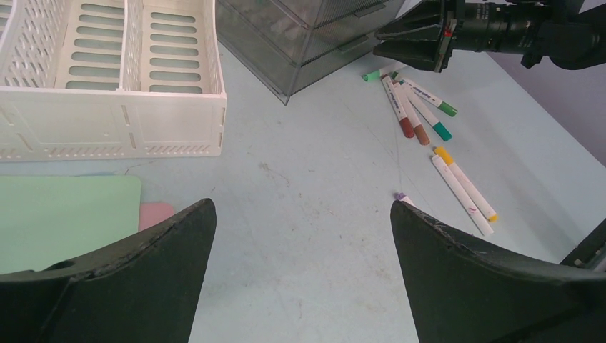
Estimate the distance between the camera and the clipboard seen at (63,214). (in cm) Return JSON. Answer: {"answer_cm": 25.6}
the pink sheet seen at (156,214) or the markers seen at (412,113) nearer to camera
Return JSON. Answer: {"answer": "pink sheet"}
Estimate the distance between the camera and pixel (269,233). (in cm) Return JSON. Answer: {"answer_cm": 30.8}
